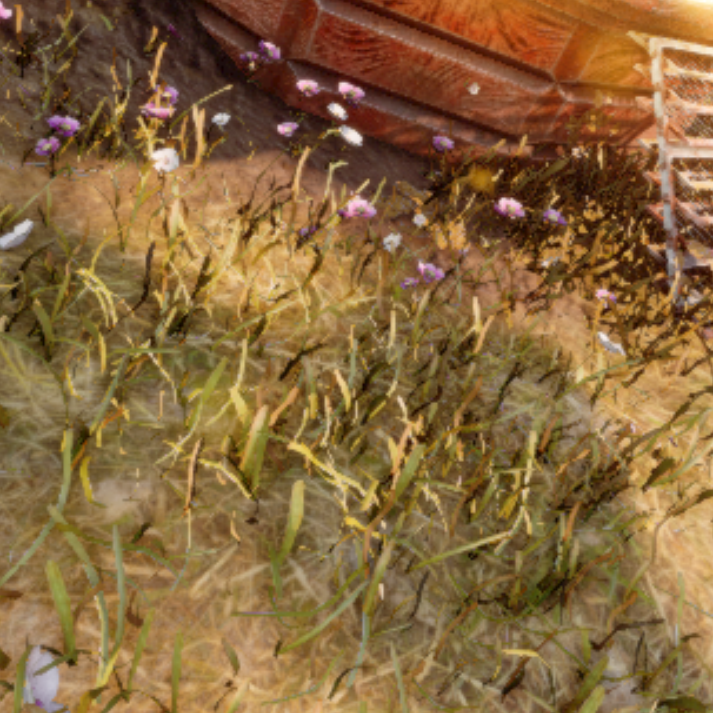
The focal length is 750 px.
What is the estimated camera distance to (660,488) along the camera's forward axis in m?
3.48

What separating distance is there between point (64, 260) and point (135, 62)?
193 cm

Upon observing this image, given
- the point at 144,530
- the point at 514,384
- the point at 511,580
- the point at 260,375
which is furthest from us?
the point at 514,384

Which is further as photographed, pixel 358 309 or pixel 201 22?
pixel 201 22

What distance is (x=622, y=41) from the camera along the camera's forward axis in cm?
485

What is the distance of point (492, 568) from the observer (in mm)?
2807

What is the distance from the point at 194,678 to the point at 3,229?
2.04 metres

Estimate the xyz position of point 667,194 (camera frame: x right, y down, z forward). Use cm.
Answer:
(196, -102, 446)

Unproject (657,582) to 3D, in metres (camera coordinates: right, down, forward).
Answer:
(1.18, 0.85, 3.02)

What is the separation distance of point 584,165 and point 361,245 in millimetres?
2369

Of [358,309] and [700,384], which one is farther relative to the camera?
[700,384]

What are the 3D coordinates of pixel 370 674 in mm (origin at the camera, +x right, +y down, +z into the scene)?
(58, 896, 2388)

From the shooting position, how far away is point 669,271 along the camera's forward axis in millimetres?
4556

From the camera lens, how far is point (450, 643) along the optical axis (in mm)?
2534

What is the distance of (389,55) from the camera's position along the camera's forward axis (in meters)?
4.84

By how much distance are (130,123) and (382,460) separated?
2547mm

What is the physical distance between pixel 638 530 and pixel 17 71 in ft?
12.9

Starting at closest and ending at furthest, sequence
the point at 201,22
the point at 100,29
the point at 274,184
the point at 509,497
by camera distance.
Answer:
the point at 509,497 → the point at 274,184 → the point at 100,29 → the point at 201,22

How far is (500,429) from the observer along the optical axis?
3413mm

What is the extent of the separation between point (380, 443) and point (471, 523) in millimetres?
451

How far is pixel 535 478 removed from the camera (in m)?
3.23

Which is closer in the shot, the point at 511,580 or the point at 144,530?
the point at 144,530

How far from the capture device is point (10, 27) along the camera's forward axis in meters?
4.33
